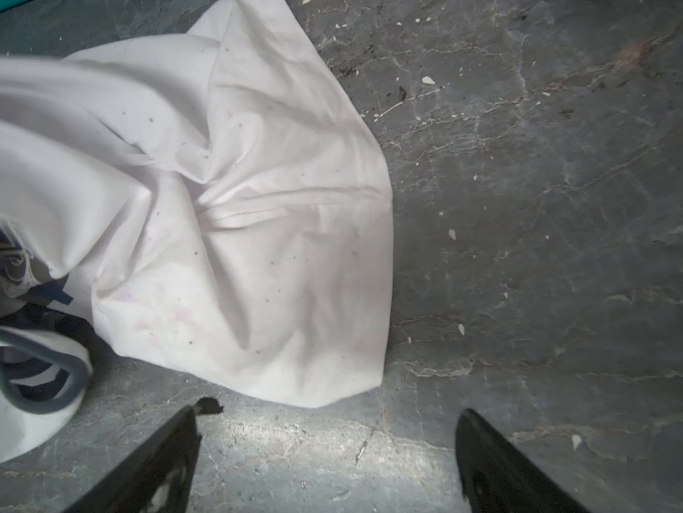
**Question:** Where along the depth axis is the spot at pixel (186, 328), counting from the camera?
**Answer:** From the lens, the spot at pixel (186, 328) is about 17.8 cm away.

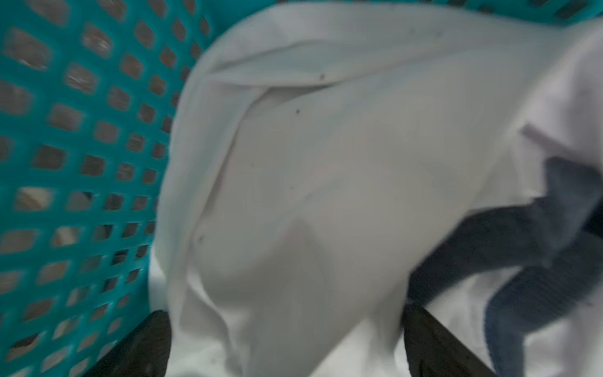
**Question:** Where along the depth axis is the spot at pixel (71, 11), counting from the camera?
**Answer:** From the lens, the spot at pixel (71, 11) is about 6.8 cm away.

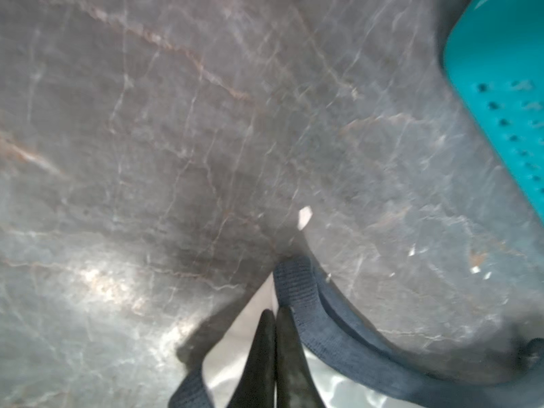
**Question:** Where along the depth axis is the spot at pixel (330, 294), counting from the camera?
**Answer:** From the lens, the spot at pixel (330, 294) is about 11.7 cm away.

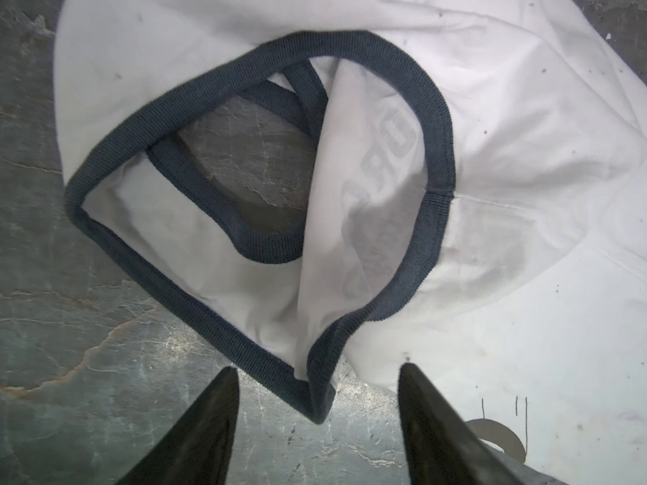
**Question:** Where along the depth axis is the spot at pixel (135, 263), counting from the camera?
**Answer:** From the lens, the spot at pixel (135, 263) is about 14.1 cm away.

